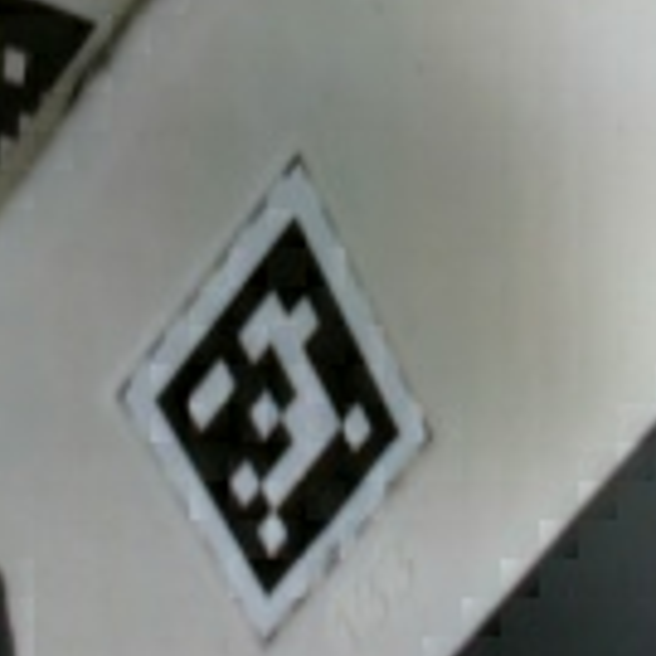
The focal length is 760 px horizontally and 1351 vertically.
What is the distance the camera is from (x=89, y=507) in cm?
8.9

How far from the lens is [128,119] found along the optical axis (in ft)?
0.253

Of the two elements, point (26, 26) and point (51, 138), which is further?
point (26, 26)

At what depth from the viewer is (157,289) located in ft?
0.271

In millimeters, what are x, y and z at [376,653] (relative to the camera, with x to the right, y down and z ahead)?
(6, 23, 97)

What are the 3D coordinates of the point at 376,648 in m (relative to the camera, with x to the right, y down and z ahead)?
(0.006, 0.022, 0.097)

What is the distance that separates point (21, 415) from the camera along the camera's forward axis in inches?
3.34

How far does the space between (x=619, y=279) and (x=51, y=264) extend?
64 mm

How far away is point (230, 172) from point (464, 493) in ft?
0.119

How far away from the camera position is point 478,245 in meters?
0.088

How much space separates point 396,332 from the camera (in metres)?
0.089

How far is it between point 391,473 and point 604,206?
0.100 ft

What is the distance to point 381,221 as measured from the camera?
85 millimetres

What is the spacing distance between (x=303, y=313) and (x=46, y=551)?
0.033 meters

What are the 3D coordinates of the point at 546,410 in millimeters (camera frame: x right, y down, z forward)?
(27, 6, 93)

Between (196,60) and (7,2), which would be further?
(7,2)

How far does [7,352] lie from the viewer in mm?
83

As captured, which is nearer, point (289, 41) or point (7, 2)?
point (289, 41)

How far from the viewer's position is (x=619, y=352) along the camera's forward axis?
3.62 inches

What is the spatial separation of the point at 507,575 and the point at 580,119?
1.31 inches
